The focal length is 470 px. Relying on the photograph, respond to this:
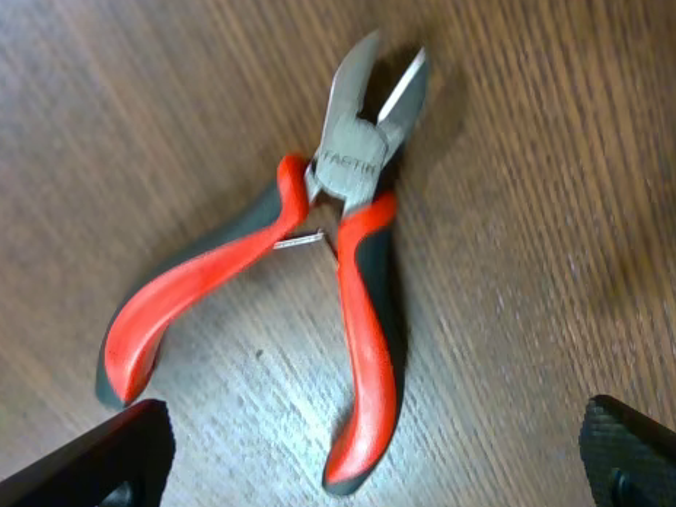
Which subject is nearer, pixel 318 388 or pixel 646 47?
pixel 646 47

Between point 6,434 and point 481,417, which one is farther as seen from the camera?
point 6,434

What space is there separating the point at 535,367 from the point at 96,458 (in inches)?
3.64

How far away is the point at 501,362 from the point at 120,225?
0.097m

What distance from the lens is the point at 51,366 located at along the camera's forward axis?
138 mm

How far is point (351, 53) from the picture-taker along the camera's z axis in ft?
0.290

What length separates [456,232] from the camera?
0.332 feet

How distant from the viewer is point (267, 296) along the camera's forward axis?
0.116 metres

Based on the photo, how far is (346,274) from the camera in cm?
9.7

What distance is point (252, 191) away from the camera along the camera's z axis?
10.6 centimetres

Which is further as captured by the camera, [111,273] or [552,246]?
[111,273]

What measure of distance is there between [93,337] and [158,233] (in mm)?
39

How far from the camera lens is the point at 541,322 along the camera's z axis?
10.6 centimetres

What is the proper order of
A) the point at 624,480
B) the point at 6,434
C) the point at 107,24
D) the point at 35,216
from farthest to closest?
the point at 6,434 → the point at 35,216 → the point at 107,24 → the point at 624,480

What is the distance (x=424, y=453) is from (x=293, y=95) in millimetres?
98

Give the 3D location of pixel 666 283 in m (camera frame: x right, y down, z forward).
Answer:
(0.072, 0.007, 0.097)

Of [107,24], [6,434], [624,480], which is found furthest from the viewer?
[6,434]

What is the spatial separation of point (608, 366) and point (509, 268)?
0.036 m

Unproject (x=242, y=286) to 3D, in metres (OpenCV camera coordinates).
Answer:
(-0.023, 0.008, 0.116)

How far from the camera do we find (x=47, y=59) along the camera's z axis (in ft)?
0.334

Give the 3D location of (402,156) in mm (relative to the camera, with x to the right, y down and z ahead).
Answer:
(13, -20, 97)

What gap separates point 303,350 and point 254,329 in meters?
0.013

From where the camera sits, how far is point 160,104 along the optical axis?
0.101 meters
